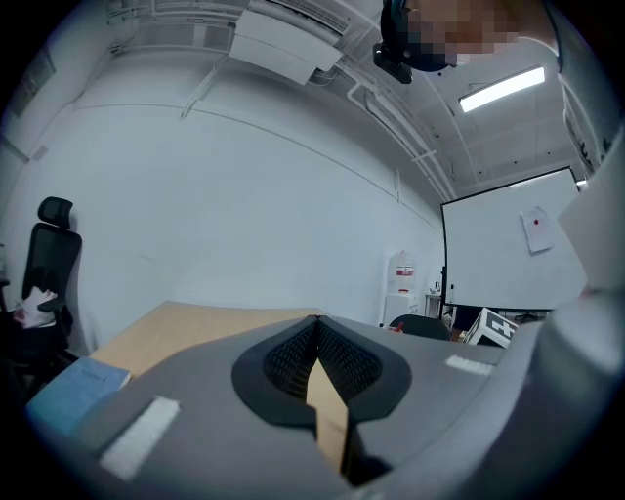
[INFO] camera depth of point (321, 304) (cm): 109
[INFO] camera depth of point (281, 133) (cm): 101
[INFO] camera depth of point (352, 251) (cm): 128
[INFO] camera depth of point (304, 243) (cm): 105
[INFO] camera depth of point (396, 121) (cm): 120
